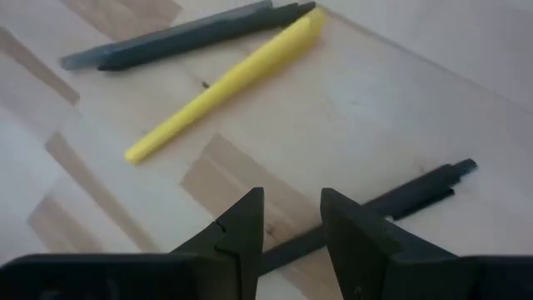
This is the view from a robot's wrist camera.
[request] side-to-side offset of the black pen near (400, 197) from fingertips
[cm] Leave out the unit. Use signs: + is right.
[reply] +5.1
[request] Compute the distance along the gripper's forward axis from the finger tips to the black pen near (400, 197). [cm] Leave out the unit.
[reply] 1.5
